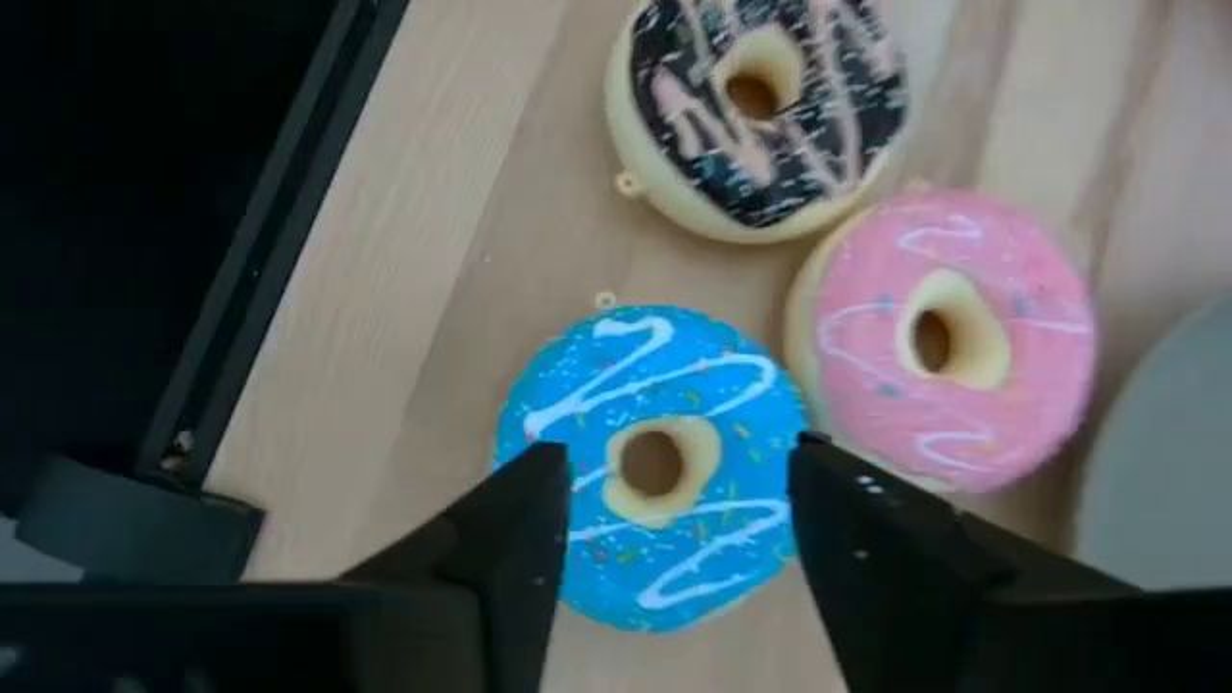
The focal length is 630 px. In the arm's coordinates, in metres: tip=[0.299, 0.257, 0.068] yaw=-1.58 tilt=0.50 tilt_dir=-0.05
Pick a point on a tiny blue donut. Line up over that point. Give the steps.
Tiny blue donut: at (651, 368)
Going straight down, the gripper lands at: (655, 449)
Error right in the picture ≈ -0.003 m
Error up in the picture ≈ 0.019 m
Picture right, in the arm's axes = (cos(yaw), sin(yaw)) = (cos(-1.58), sin(-1.58)) = (-0.009, -1.000)
Picture up, in the arm's axes = (-sin(yaw), cos(yaw)) = (1.000, -0.009)
Move = error right * picture right + error up * picture up = -0.003 * (-0.009, -1.000) + 0.019 * (1.000, -0.009) = (0.019, 0.003) m
Goal = tip + move = (0.299, 0.257) + (0.019, 0.003) = (0.318, 0.260) m
Length of the move = sqrt(0.019^2 + 0.003^2) = 0.019 m
Lined up to begin with (within 0.02 m)? 0.019 < 0.02, so yes
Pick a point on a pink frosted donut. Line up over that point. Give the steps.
Pink frosted donut: at (944, 262)
Going straight down, the gripper lands at: (655, 449)
Error right in the picture ≈ 0.072 m
Error up in the picture ≈ 0.048 m
Picture right, in the arm's axes = (cos(yaw), sin(yaw)) = (cos(-1.58), sin(-1.58)) = (-0.009, -1.000)
Picture up, in the arm's axes = (-sin(yaw), cos(yaw)) = (1.000, -0.009)
Move = error right * picture right + error up * picture up = 0.072 * (-0.009, -1.000) + 0.048 * (1.000, -0.009) = (0.047, -0.072) m
Goal = tip + move = (0.299, 0.257) + (0.047, -0.072) = (0.346, 0.185) m
Length of the move = sqrt(0.047^2 + (-0.072)^2) = 0.086 m
Lined up to begin with (within 0.02 m)? 0.086 >= 0.02, so no
